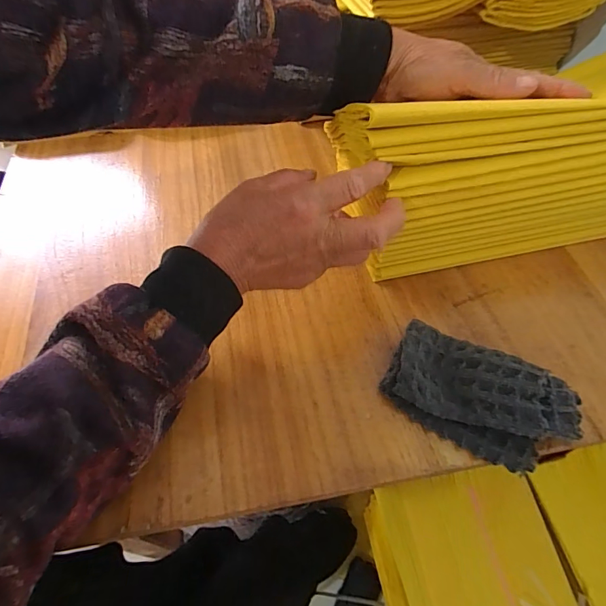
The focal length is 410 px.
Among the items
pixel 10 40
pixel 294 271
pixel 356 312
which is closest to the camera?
pixel 10 40

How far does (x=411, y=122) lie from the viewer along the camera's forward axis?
275 millimetres

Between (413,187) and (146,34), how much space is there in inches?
7.82

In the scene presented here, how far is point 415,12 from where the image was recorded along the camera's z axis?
37.6 centimetres

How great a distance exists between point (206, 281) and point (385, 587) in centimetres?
46.6

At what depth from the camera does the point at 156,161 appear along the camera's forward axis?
455 mm

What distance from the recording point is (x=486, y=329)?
33.4 centimetres

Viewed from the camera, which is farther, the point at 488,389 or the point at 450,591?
the point at 450,591

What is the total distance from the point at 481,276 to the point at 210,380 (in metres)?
0.242

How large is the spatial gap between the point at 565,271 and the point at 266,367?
0.270m

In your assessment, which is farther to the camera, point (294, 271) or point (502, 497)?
point (502, 497)

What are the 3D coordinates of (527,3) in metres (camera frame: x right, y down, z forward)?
(0.212, -0.286, 0.391)

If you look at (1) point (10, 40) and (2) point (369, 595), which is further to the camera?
(2) point (369, 595)

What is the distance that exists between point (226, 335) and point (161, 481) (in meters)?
0.114

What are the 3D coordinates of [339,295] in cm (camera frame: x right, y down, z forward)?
(3.0, -0.7, 35.2)

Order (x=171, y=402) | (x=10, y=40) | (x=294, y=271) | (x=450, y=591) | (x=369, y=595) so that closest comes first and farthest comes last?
(x=10, y=40), (x=171, y=402), (x=294, y=271), (x=450, y=591), (x=369, y=595)

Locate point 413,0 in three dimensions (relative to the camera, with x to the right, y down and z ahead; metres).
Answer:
(0.099, -0.277, 0.368)

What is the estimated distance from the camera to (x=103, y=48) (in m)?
0.229

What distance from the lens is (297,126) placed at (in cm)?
48.3

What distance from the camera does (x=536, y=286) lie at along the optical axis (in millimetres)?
358

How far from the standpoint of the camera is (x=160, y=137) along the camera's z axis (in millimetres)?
475

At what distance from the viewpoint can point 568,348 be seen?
325 mm

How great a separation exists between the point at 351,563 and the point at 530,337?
496mm
